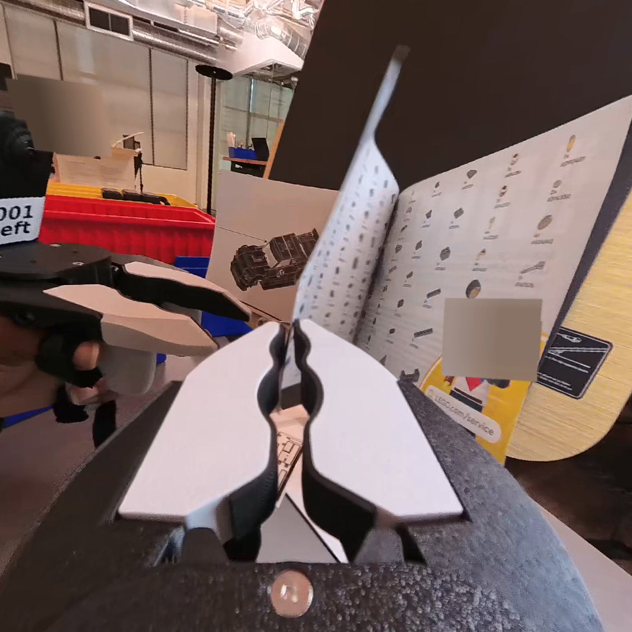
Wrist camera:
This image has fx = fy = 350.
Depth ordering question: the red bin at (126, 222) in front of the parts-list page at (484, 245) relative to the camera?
no

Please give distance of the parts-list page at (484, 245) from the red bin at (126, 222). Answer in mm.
770mm

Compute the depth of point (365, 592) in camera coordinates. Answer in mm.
47mm

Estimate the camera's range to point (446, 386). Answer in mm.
158mm

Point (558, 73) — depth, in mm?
258mm

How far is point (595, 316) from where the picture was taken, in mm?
232mm

